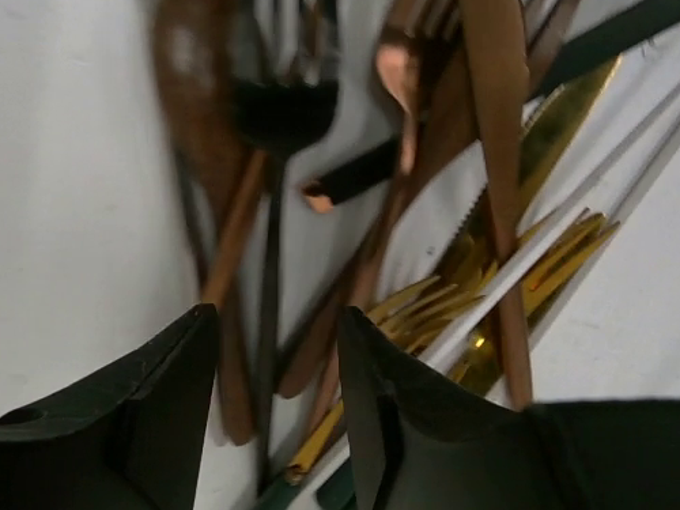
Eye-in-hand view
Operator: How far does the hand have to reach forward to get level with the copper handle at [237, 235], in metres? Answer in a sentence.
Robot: The gripper's remaining advance to be level with the copper handle at [237, 235] is 0.029 metres.
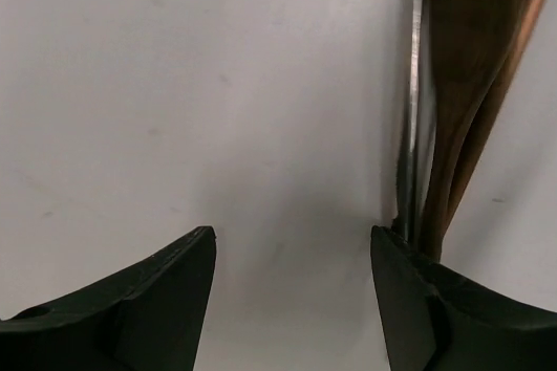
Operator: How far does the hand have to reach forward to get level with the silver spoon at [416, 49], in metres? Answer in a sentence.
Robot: The gripper's remaining advance to be level with the silver spoon at [416, 49] is 0.031 metres.
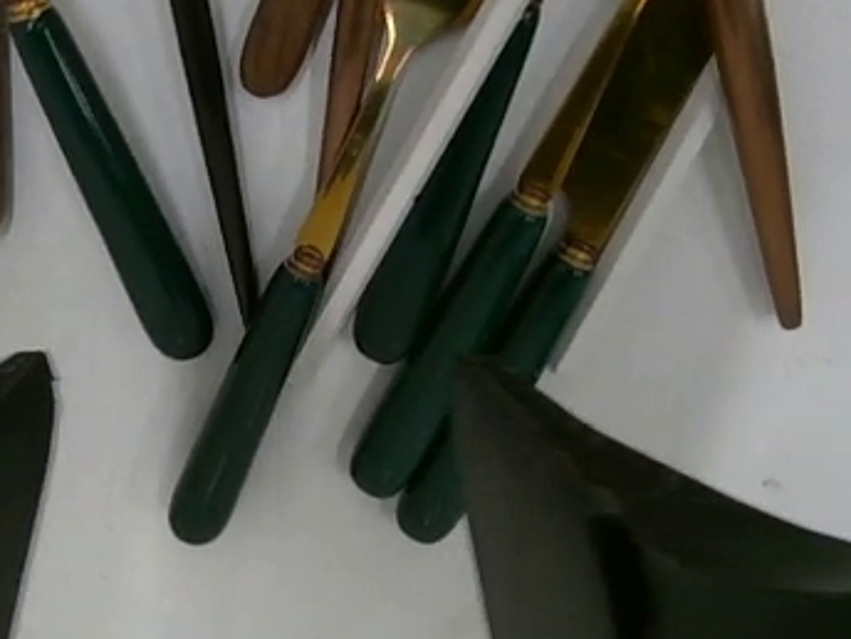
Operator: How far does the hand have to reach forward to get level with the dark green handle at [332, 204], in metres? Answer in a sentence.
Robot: The gripper's remaining advance to be level with the dark green handle at [332, 204] is 0.053 metres.
